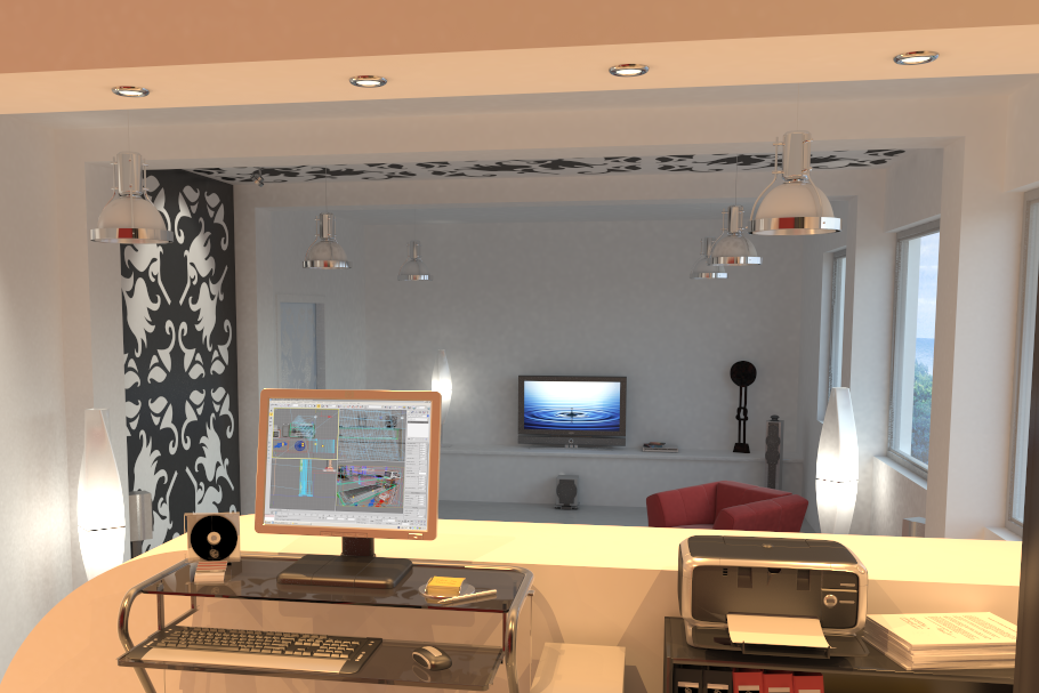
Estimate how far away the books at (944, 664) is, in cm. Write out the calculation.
Edge pixels: (864, 639), (1014, 665)
Actual size ≈ 33.8 cm
Size in the image = √((1014 - 864)² + (665 - 639)²) = 152 px
Focal length ≈ 1010 px
Depth = focal length · actual size / size in the image = 1010 · 33.8 / 152 = 224.6 cm
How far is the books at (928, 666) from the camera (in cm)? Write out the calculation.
Edge pixels: (862, 640), (1014, 664)
Actual size ≈ 34.1 cm
Size in the image = √((1014 - 862)² + (664 - 640)²) = 154 px
Depth = focal length · actual size / size in the image = 1010 · 34.1 / 154 = 223.6 cm
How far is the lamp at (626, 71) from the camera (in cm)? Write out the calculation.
Edge pixels: (609, 70), (648, 70)
Actual size ≈ 10.1 cm
Size in the image = 648 - 609 = 39 px
Depth = focal length · actual size / size in the image = 1010 · 10.1 / 39 = 261.6 cm
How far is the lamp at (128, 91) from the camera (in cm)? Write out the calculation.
Edge pixels: (112, 91), (149, 91)
Actual size ≈ 10.6 cm
Size in the image = 149 - 112 = 37 px
Depth = focal length · actual size / size in the image = 1010 · 10.6 / 37 = 289.4 cm
